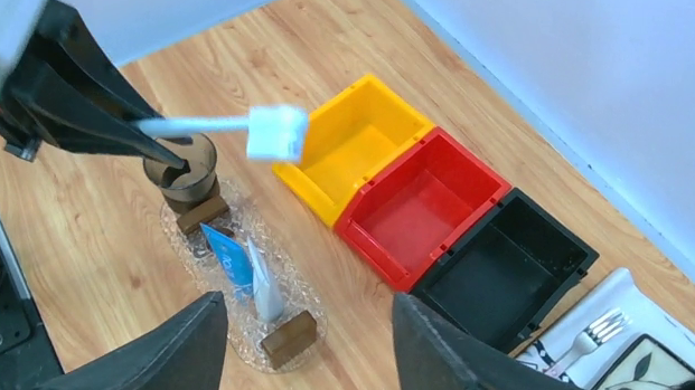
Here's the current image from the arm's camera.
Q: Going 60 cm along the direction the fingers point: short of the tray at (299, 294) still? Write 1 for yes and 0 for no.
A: 0
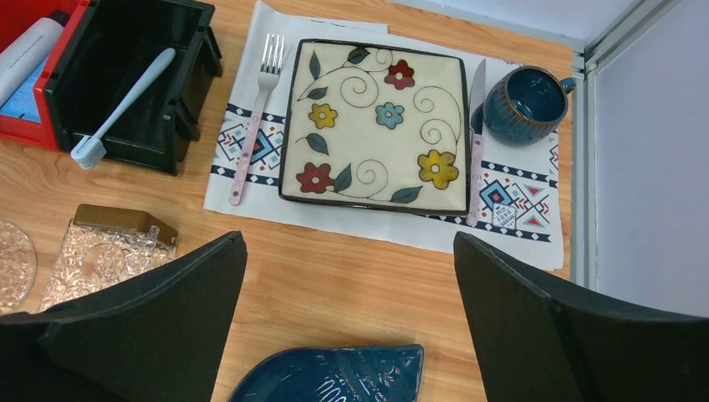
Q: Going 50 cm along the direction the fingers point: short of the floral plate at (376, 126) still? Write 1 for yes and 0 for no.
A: 0
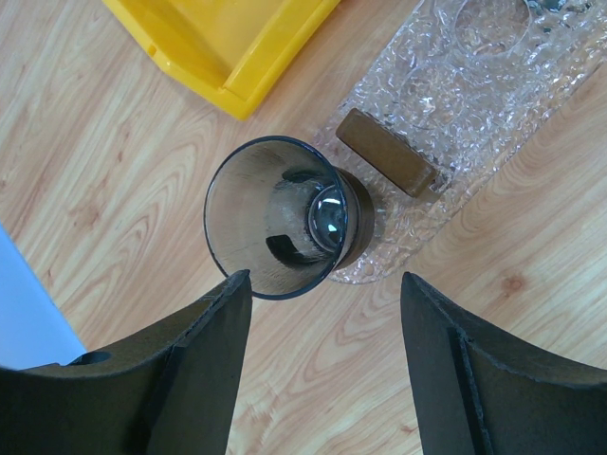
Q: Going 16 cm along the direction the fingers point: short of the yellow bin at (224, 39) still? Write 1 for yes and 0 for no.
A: 1
